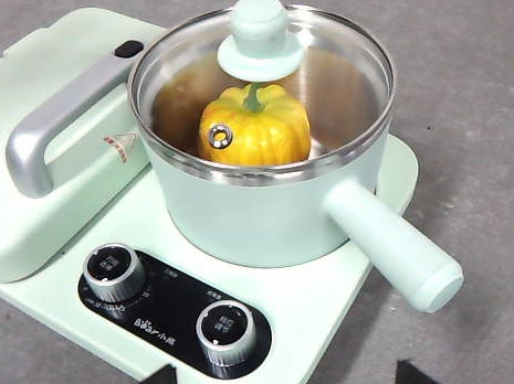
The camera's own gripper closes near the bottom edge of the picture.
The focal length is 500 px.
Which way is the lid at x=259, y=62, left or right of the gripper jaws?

From what I can see, left.

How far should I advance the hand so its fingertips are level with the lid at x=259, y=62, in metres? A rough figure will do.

Still 0.19 m.

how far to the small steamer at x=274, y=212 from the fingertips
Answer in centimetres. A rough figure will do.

I estimate 17 cm.

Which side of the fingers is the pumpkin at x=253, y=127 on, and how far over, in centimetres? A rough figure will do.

It comes to 2 cm to the left.

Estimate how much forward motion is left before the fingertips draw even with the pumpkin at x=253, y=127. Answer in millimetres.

Around 238 mm forward.

